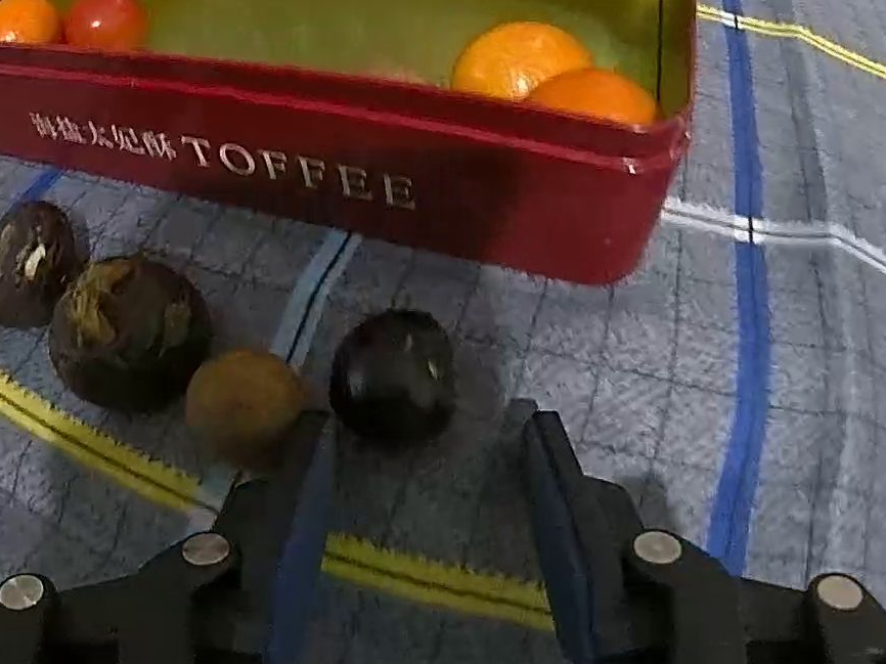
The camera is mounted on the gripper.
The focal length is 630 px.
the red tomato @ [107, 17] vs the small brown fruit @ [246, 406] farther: the red tomato
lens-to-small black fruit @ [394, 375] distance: 0.117m
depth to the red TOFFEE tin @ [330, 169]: 0.140m
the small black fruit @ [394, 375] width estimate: 0.024m
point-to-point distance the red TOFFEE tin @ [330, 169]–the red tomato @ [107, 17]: 0.118m
